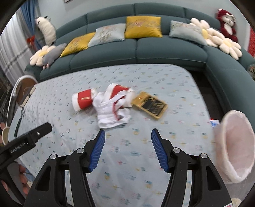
Input: How far does the dark green sofa at pixel column 159, row 52 lie from the point of view of this shot (cm)?
Output: 69.3 cm
Input: Length of the straight line joining the dark green sofa at pixel column 159, row 52 and the crumpled white tissue at pixel column 111, row 110 (cm)?
Output: 69.4 cm
